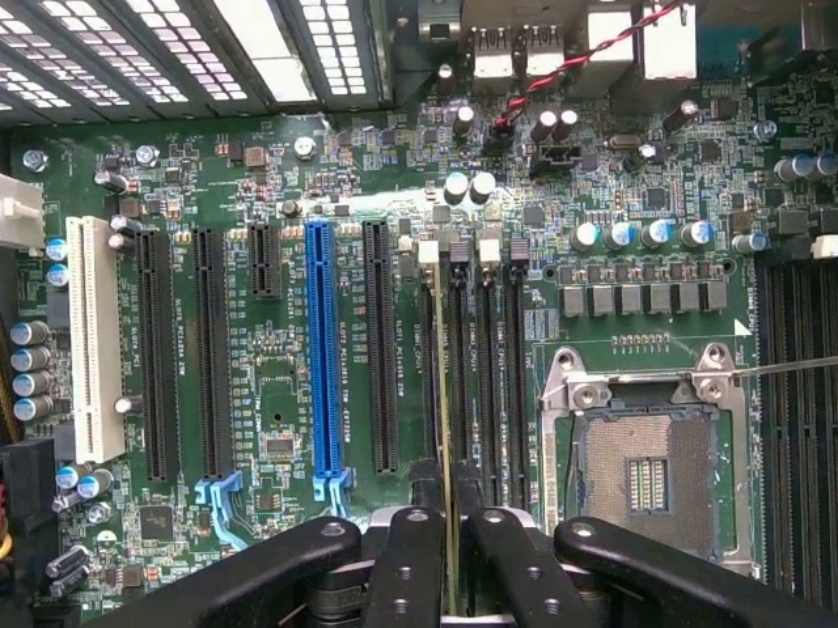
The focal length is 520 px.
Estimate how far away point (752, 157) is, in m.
0.191
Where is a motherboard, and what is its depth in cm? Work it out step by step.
Pixel: (295, 308)
Opposite edges: (28, 366), (757, 324)
Span in pixels = √((757 − 28)² + (366 − 324)²) = 730 px
Physical span ≈ 26.8 cm
Depth = focal length × physical span / span in pixels = 520 × 26.8 / 730 = 19.1 cm
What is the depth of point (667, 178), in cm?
19.1
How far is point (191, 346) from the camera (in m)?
0.191
